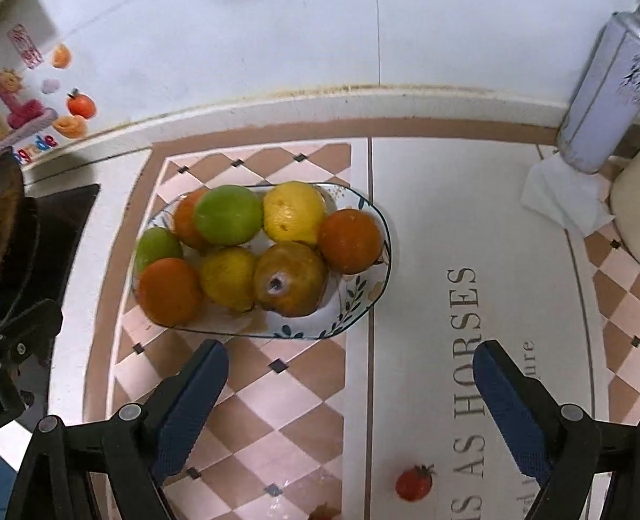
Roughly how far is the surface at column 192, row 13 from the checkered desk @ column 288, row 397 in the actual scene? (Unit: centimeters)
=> 40.3 centimeters
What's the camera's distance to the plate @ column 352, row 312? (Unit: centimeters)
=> 27.4 centimeters
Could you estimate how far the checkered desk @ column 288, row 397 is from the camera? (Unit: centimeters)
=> 27.5 centimeters
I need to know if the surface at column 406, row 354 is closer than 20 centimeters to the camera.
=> no
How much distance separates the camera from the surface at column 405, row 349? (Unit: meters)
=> 0.276 meters
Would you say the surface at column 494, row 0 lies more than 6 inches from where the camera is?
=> yes
